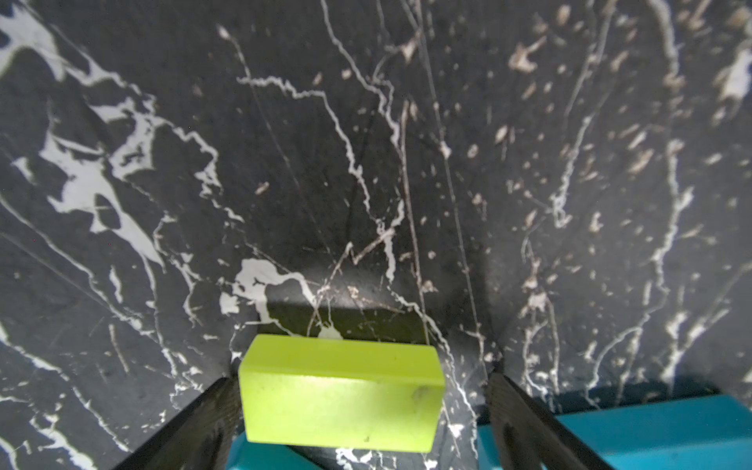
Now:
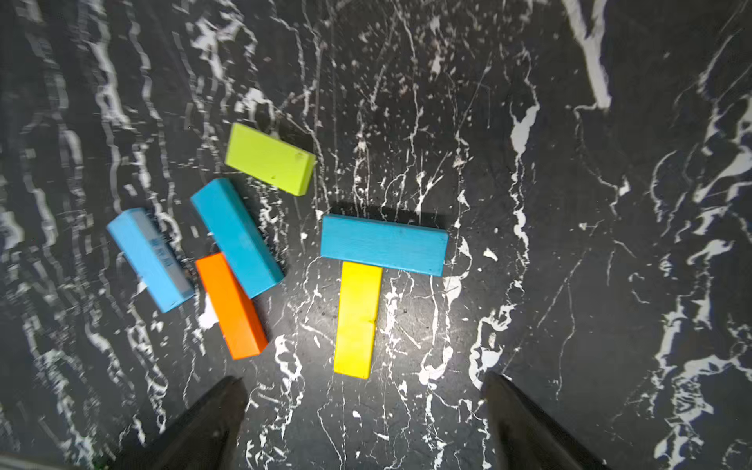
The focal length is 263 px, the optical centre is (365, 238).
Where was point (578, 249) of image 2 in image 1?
out of view
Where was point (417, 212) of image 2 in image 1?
[666, 378]
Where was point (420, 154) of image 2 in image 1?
[678, 283]
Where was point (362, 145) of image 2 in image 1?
[538, 300]
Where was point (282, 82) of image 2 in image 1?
[318, 224]
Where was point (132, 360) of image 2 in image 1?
out of view
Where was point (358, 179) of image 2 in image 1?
[535, 359]
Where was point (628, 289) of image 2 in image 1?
out of view
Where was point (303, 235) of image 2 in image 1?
[429, 462]
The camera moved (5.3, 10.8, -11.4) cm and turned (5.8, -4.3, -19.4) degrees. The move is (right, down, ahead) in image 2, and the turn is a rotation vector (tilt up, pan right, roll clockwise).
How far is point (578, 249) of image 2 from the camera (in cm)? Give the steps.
Same point in image 1: out of view, so can't triangulate
Depth ≈ 17.9 cm
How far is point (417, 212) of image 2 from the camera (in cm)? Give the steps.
Same point in image 1: (666, 378)
Lens distortion: small, but non-square pixels can throw off triangulation
Depth ≈ 19.3 cm
